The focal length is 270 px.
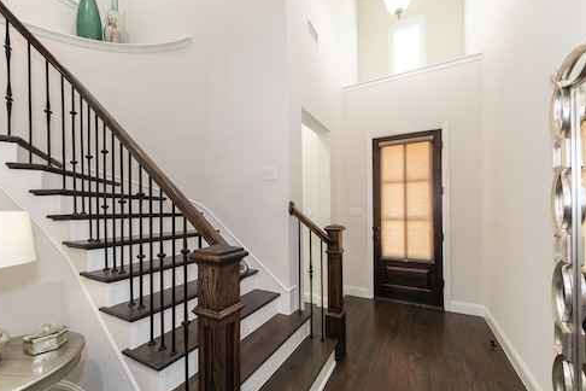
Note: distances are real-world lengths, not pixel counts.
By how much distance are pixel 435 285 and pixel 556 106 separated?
8.03 ft

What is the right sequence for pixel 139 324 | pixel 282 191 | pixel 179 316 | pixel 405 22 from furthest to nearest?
pixel 405 22
pixel 282 191
pixel 179 316
pixel 139 324

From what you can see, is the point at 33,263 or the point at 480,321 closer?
the point at 33,263

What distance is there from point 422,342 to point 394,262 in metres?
1.16

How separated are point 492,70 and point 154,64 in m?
3.54

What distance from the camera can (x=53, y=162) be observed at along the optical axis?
210cm

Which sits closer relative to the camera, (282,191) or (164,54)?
(282,191)

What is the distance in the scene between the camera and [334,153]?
143 inches

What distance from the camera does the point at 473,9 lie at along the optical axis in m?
3.71

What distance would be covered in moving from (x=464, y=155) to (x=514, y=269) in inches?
60.0

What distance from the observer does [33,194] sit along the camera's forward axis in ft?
5.60

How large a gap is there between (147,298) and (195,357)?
527mm

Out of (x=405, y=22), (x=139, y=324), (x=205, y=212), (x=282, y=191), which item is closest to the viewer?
(x=139, y=324)

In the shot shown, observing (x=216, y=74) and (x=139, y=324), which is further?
(x=216, y=74)

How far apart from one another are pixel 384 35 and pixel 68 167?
4.97 meters

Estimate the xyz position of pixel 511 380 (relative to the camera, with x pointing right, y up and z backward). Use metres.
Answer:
(1.60, -1.36, -1.89)

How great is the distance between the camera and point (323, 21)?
3.37m

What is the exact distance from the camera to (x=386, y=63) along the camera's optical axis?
4.79 m

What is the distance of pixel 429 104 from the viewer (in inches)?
135

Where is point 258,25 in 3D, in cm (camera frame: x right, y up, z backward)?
(-31, 151, -256)

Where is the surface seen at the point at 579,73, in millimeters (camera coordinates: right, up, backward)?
(1292, 543, -1270)

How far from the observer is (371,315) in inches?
121

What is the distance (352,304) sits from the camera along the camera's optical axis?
11.2 feet
